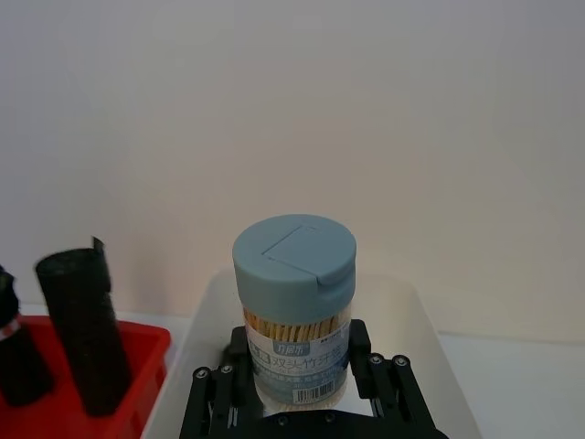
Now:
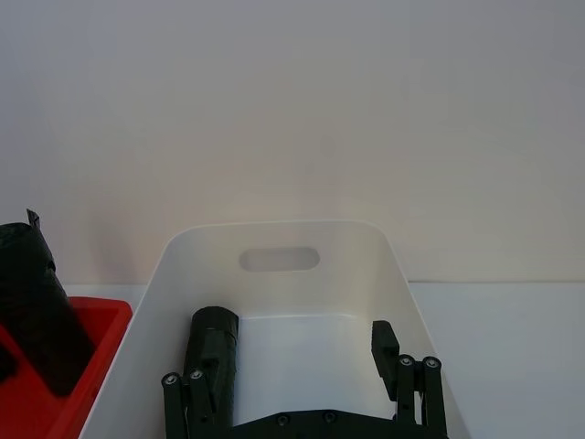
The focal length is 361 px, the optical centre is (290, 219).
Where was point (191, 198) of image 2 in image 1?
[234, 237]
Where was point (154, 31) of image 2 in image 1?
[223, 90]
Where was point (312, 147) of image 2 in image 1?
[351, 199]
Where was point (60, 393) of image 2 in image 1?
[96, 414]
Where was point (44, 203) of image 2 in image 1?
[99, 231]
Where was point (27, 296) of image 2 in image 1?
[87, 316]
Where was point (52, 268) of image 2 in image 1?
[110, 291]
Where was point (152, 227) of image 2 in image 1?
[193, 261]
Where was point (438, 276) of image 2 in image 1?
[464, 331]
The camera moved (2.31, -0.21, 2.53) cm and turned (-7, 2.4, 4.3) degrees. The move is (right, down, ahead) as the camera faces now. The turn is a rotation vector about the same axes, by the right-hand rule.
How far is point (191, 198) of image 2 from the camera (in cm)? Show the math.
In image 1: (234, 237)
Lens distortion: small
With the camera's turn undone = (234, 237) rotated by (7, -2.4, -4.3) degrees = (218, 198)
Disparity in x = 218 - 191 = 27 px
Pixels from centre = 218 - 290 = -72 px
Depth = (focal length * move right - pixels from centre * move ahead) / disparity = (361 * 2.31 - (-72) * 2.53) / 27 = (833.91 - (-182.16)) / 27 = 1016.07 / 27 = 37.6 cm
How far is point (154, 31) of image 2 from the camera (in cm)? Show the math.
In image 1: (223, 90)
Lens distortion: small
With the camera's turn undone = (223, 90) rotated by (7, -2.4, -4.3) degrees = (191, 43)
Disparity in x = 191 - 154 = 37 px
Pixels from centre = 191 - 290 = -99 px
Depth = (focal length * move right - pixels from centre * move ahead) / disparity = (361 * 2.31 - (-99) * 2.53) / 37 = (833.91 - (-250.47)) / 37 = 1084.38 / 37 = 29.3 cm
